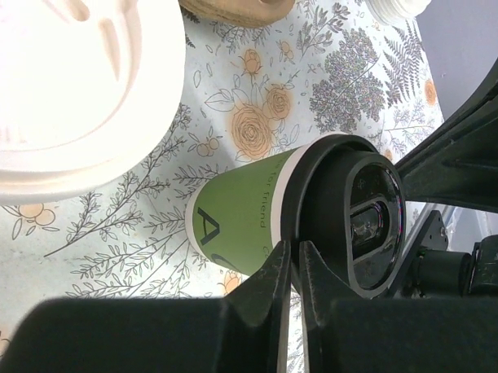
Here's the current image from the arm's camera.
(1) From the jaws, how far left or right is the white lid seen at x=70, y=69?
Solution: 55mm left
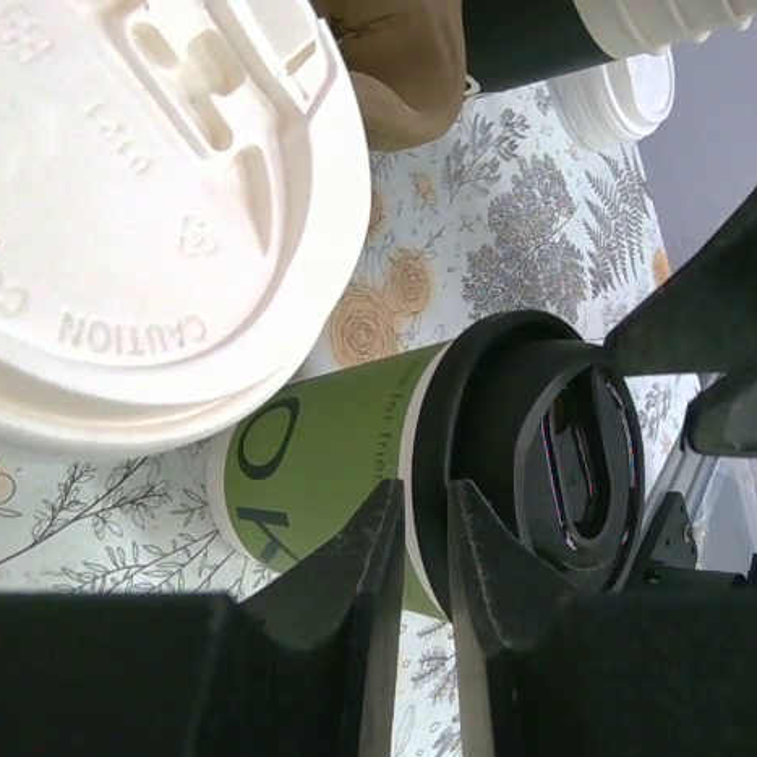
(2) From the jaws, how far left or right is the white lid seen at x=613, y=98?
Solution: 111mm right
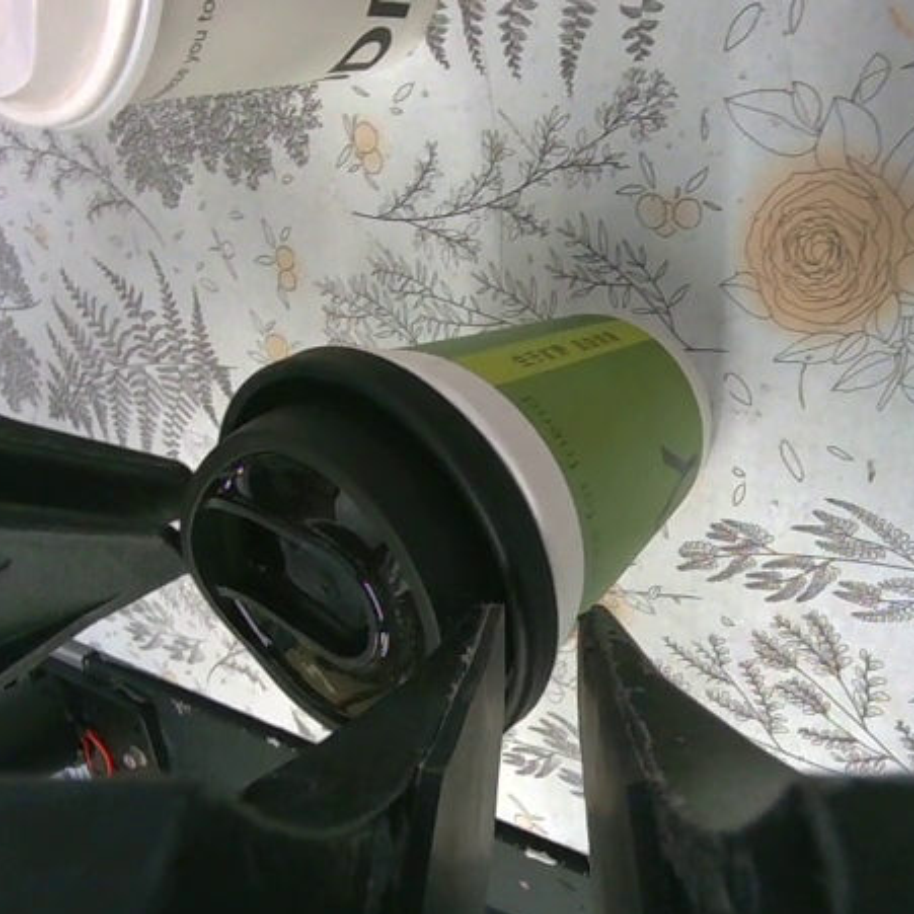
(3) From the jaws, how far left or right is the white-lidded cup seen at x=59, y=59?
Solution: 96mm left
